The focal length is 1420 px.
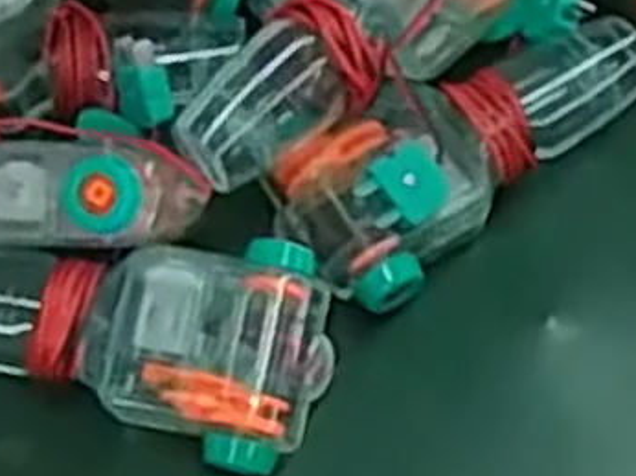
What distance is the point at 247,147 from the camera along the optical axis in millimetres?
410

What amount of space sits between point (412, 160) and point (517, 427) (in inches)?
3.39

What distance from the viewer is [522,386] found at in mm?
425

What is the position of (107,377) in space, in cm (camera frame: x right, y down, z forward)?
(-5.8, 3.9, 39.1)

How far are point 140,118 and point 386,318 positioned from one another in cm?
9.6

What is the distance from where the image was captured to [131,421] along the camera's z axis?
39.5 centimetres

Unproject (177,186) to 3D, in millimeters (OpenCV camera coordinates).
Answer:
(-39, -14, 398)

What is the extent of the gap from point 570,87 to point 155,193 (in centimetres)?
14.1

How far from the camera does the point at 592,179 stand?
0.461m

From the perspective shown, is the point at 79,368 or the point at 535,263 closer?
the point at 79,368

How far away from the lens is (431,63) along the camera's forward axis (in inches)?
16.83

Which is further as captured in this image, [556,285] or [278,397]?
[556,285]

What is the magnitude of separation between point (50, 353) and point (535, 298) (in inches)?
5.85

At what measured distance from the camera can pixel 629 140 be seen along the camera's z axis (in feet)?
1.537

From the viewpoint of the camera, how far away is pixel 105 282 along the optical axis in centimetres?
39.4

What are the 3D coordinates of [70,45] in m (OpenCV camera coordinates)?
(-0.076, -0.060, 0.440)

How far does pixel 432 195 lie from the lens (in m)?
0.410

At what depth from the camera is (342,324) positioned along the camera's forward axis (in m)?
0.424

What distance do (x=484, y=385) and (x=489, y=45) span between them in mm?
105

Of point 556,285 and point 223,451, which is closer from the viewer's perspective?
point 223,451
